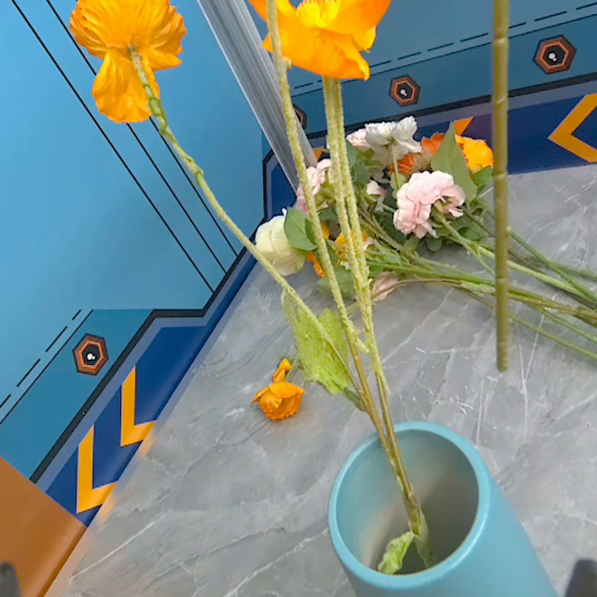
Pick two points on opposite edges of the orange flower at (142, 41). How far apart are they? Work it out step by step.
Real size: about 5.2 cm
Endpoints: (98, 57), (184, 27)
Size in the image = sqrt((184 - 98)^2 + (57 - 27)^2) = 91 px
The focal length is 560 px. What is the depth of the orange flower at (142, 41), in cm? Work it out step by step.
Depth = focal length * real size / size in the image = 560 * 5.2 / 91 = 32.0 cm
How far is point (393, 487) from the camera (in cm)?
27.7
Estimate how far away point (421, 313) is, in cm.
61.9
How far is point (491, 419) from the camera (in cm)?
48.9
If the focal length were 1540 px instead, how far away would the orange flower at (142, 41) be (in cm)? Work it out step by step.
Depth = focal length * real size / size in the image = 1540 * 5.2 / 91 = 88.0 cm
